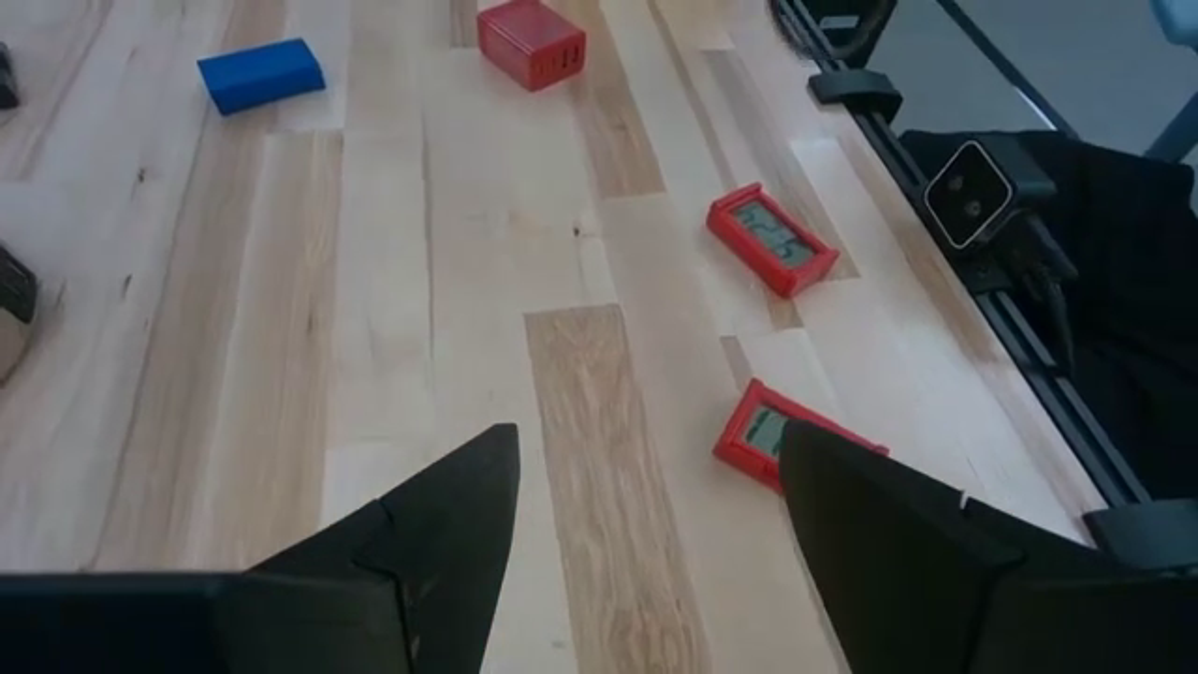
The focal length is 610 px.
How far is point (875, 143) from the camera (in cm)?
38.5
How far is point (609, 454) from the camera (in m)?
0.253
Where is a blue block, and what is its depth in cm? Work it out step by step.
Position in the image: (255, 75)
Edge pixels: (208, 89), (315, 60)
Size in the image = sqrt((315 - 208)**2 + (89 - 60)**2) = 111 px
True size ~ 6.1 cm
Distance = focal length * true size / size in the image = 610 * 6.1 / 111 = 33.5 cm
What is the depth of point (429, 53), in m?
0.404
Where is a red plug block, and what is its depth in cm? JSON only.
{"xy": [530, 40], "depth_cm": 37.4}
